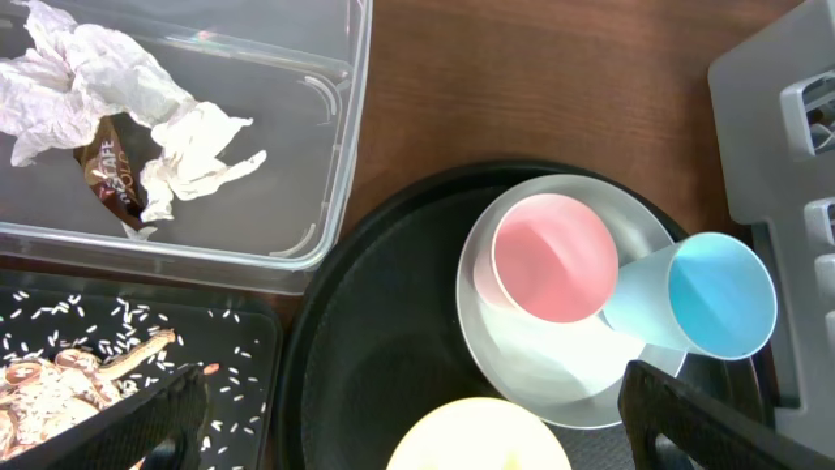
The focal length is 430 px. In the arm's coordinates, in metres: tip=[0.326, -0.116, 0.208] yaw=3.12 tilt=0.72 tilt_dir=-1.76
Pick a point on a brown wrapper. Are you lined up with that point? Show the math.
Brown wrapper: at (112, 176)
Spot straight below the gripper: (371, 358)
Offset right in the image ≈ -0.172 m
Offset up in the image ≈ 0.111 m
Image right, in the arm's axes = (cos(yaw), sin(yaw)) = (cos(3.12), sin(3.12)) = (-1.000, 0.022)
Image up, in the arm's axes = (-sin(yaw), cos(yaw)) = (-0.022, -1.000)
Move = offset right × image right + offset up × image up = -0.172 × (-1.000, 0.022) + 0.111 × (-0.022, -1.000) = (0.170, -0.115) m
Target = tip + move = (0.326, -0.116) + (0.170, -0.115) = (0.496, -0.231) m
Distance to move = √(0.170² + (-0.115)²) = 0.205 m
Lined up (within 0.02 m)? 0.205 ≥ 0.02, so no
